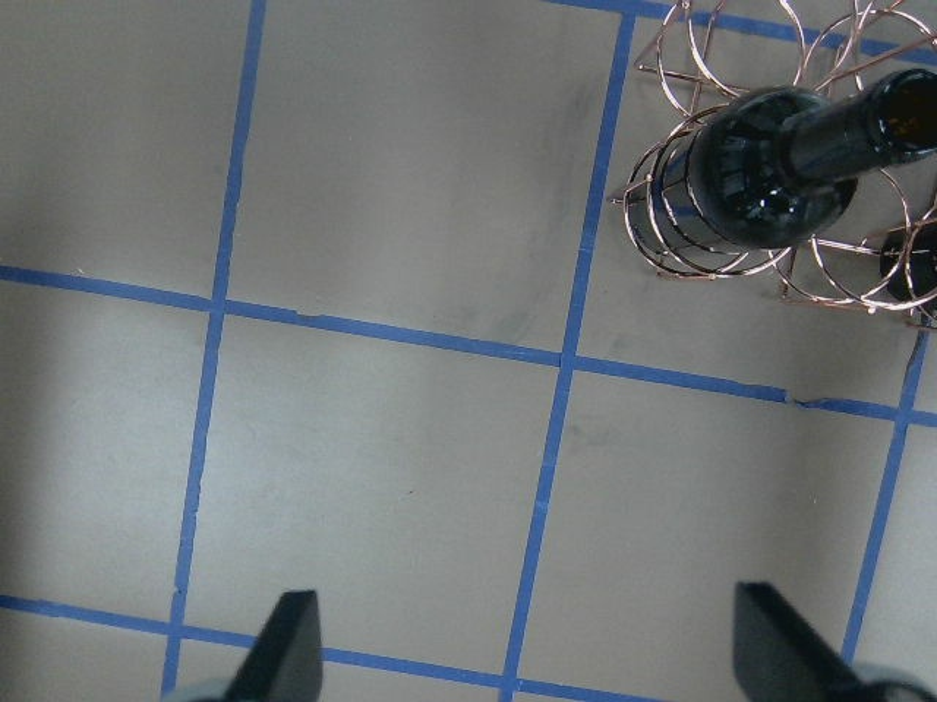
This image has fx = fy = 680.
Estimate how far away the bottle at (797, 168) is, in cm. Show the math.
Actual size ≈ 6.6 cm
Opposite edges: (786, 87), (807, 239)
Size in the image = √((807 − 786)² + (239 − 87)²) = 153 px
Distance from the camera = focal length × actual size ÷ size in the image = 680 × 6.6 ÷ 153 = 29.3 cm
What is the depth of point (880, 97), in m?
0.210
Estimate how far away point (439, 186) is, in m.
0.458
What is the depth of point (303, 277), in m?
0.465
